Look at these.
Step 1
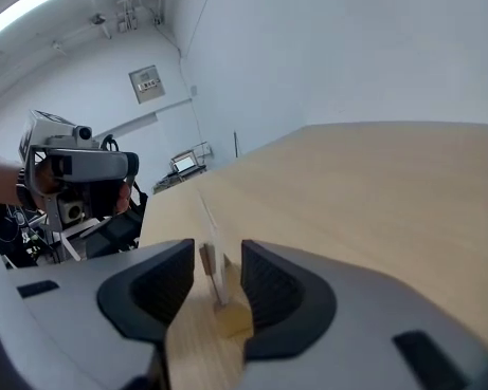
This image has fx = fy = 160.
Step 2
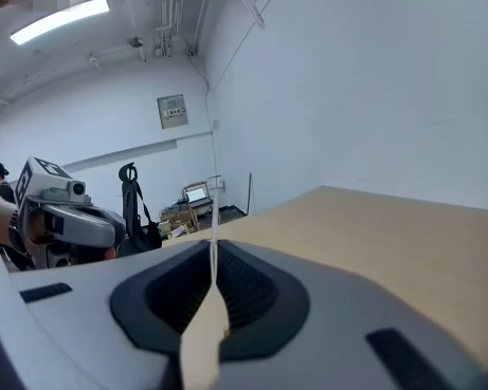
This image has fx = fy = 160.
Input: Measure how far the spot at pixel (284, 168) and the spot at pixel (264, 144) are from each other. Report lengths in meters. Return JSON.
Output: {"value_m": 0.30}
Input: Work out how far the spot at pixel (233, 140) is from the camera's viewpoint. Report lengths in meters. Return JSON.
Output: {"value_m": 2.01}
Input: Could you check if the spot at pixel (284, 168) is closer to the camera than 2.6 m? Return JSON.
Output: {"value": true}
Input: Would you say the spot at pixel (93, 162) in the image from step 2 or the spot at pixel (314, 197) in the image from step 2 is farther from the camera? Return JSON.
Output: {"value": "spot at pixel (93, 162) in the image from step 2"}
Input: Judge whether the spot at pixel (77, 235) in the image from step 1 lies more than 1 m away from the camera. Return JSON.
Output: {"value": true}
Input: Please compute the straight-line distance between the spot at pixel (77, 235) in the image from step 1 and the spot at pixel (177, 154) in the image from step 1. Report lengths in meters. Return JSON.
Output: {"value_m": 2.46}
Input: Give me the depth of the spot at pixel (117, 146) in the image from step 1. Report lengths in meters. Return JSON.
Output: {"value_m": 0.99}
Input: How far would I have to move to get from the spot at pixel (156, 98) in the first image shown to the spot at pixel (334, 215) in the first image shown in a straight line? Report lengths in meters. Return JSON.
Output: {"value_m": 2.66}
